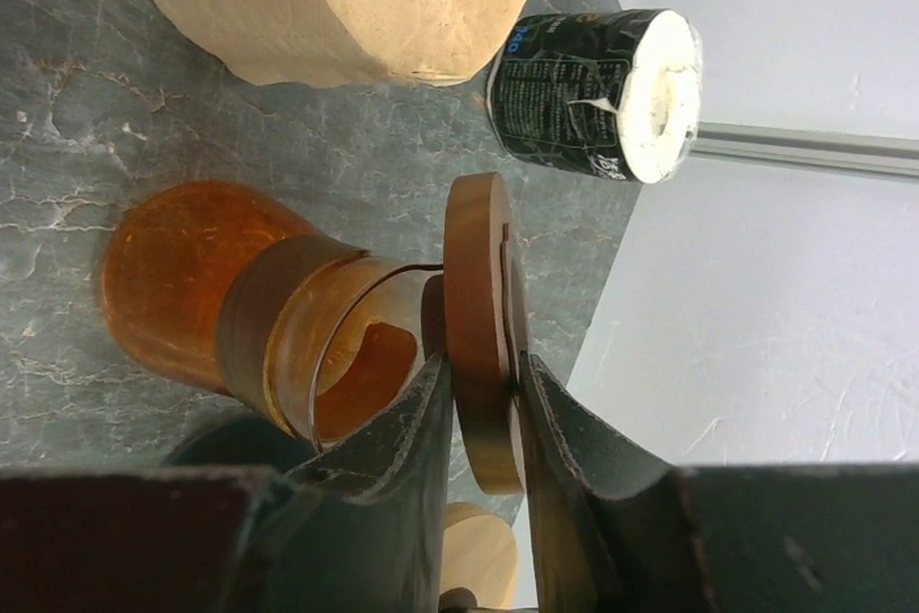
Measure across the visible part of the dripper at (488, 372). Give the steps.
True size ≈ 8.1 cm
Opposite edges: (475, 173), (497, 493)
Apparent size = √((497 − 475)² + (493 − 173)²) = 321 px
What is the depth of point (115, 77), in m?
0.206
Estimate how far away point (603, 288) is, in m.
0.594
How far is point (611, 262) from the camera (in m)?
0.593
